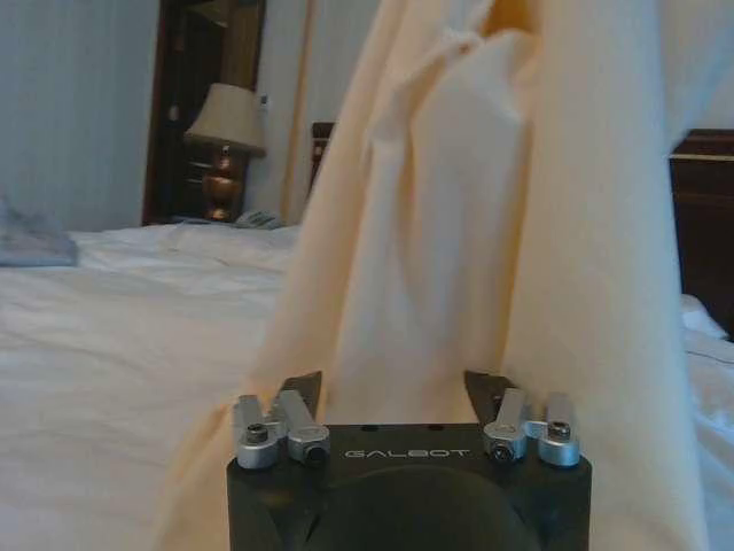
Input: Roughly how far is point (x=270, y=150) from point (x=344, y=54) in the actual scene?
1. 3.5 feet
2. 2.2 feet
Output: 2
Input: What's the camera's distance to point (x=289, y=150)?
1. 13.5 feet
2. 22.5 feet
3. 8.1 feet
Output: 3
Input: Is point (x=252, y=204) further back in the scene than point (x=170, y=268)?
1. Yes
2. No
Output: 1
Input: Which is closer to the camera if you compare point (x=344, y=54) and point (x=213, y=41)?
1. point (x=344, y=54)
2. point (x=213, y=41)
Output: 1
Input: In this picture, how far from the camera is point (x=270, y=150)?
1. 12.6 feet
2. 19.0 feet
3. 8.4 feet
Output: 3
Input: Determine the distance from point (x=252, y=204) to point (x=257, y=76).
1. 2.4 feet
2. 3.5 feet
Output: 1
Input: Could you estimate how far point (x=257, y=76) is from the camera?
1. 8.6 feet
2. 17.7 feet
Output: 1
